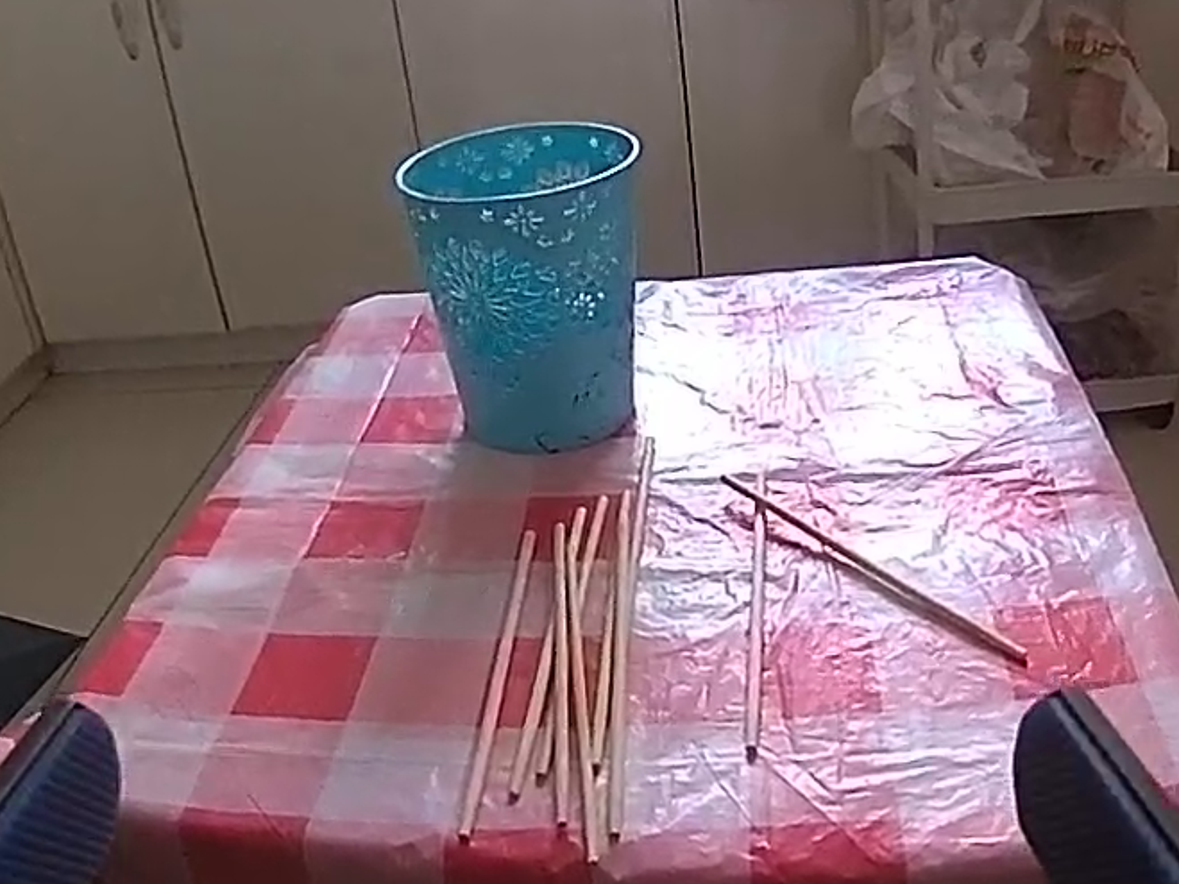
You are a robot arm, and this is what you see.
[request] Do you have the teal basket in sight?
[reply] yes
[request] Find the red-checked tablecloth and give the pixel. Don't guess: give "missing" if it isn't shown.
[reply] [365, 637]
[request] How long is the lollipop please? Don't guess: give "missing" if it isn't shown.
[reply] missing
